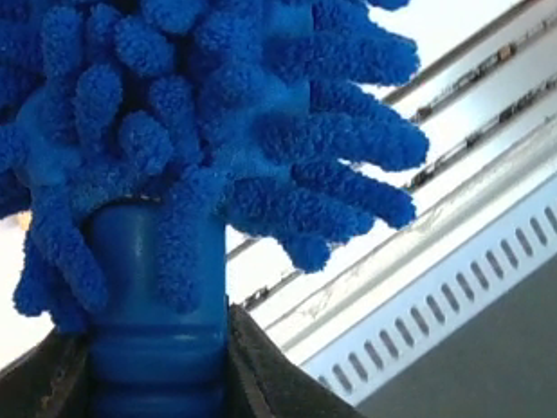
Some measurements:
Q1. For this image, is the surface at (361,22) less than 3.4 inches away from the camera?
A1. no

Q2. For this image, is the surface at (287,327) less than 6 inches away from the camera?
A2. no

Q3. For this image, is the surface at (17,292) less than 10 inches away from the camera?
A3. yes

